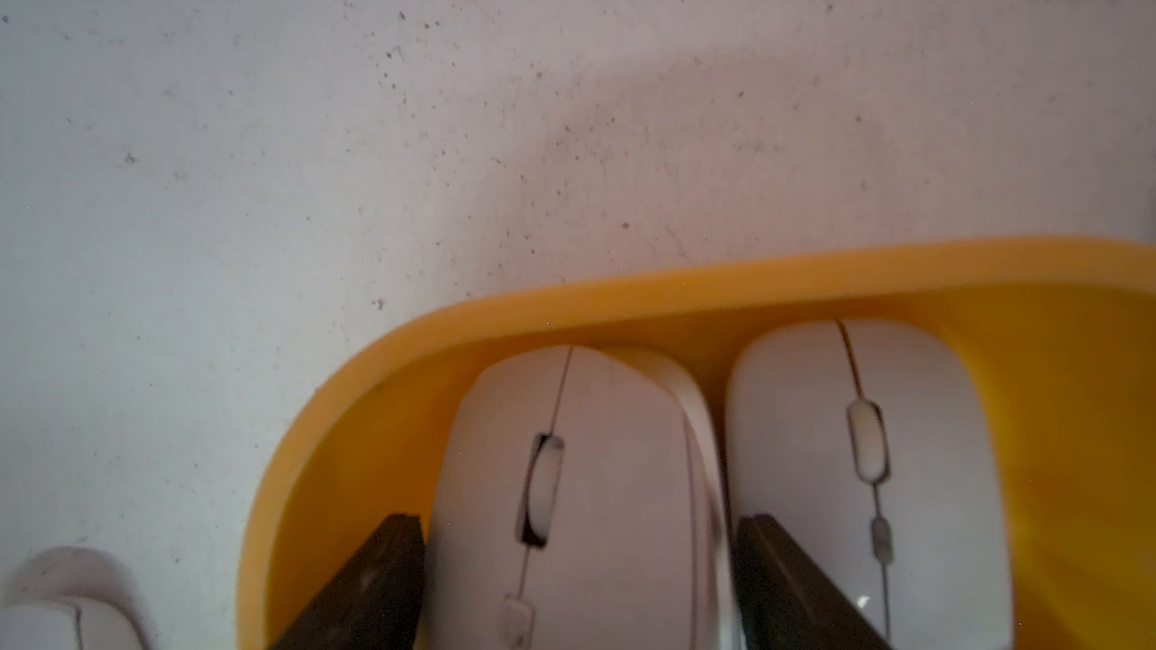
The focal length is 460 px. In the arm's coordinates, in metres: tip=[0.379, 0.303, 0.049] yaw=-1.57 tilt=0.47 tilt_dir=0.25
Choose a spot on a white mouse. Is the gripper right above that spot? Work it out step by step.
White mouse: at (859, 448)
Where the gripper would land: (597, 543)
Gap right in the picture ≈ 0.049 m
Gap up in the picture ≈ 0.022 m
Picture right, in the arm's axes = (cos(yaw), sin(yaw)) = (cos(-1.57), sin(-1.57)) = (0.001, -1.000)
Picture up, in the arm's axes = (-sin(yaw), cos(yaw)) = (1.000, 0.001)
Move = gap right × picture right + gap up × picture up = 0.049 × (0.001, -1.000) + 0.022 × (1.000, 0.001) = (0.022, -0.049) m
Target = tip + move = (0.379, 0.303) + (0.022, -0.049) = (0.401, 0.254) m
Distance to move = √(0.022² + (-0.049)²) = 0.054 m
Lined up (within 0.02 m)? 0.054 ≥ 0.02, so no
